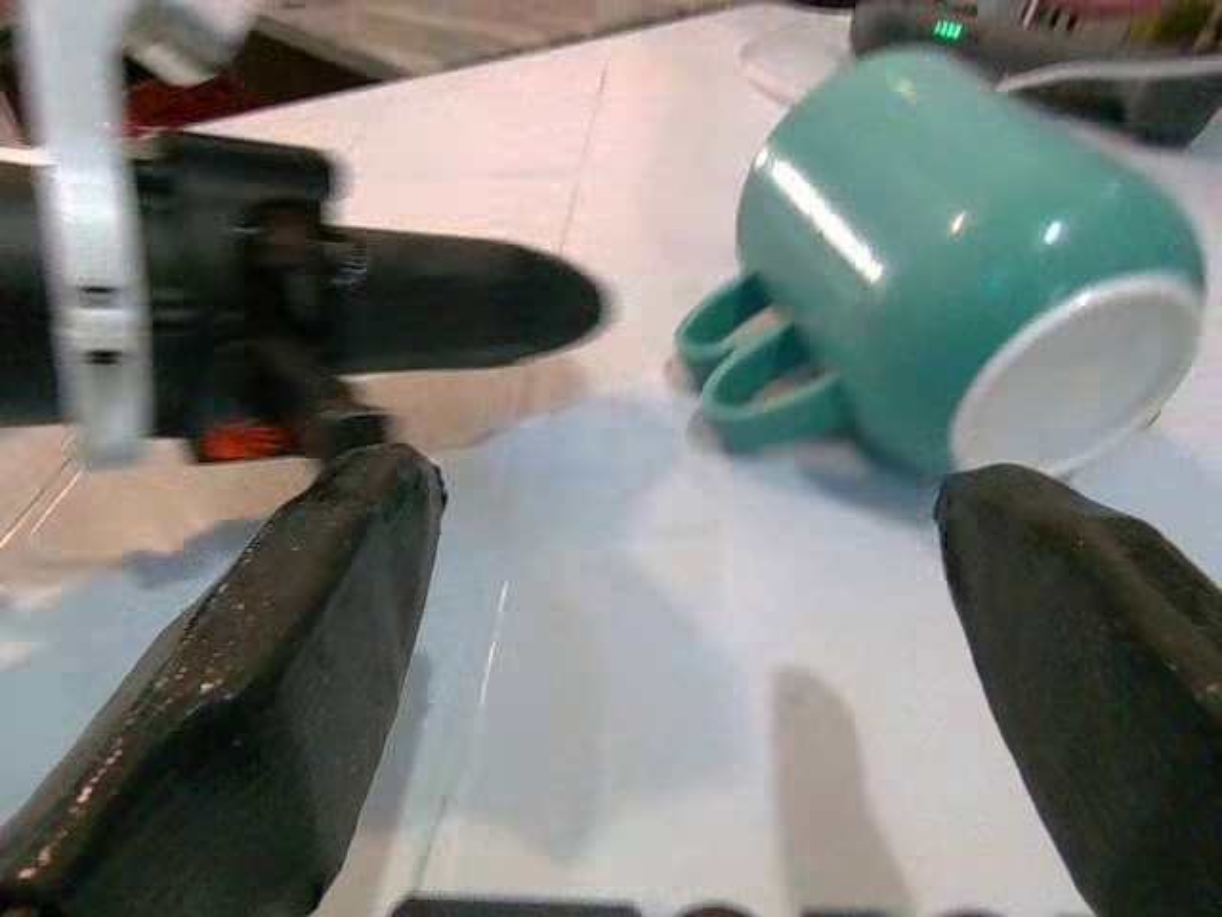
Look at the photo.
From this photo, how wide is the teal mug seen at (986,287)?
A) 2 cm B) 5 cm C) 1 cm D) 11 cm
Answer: D)
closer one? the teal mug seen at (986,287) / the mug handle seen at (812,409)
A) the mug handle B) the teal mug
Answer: B)
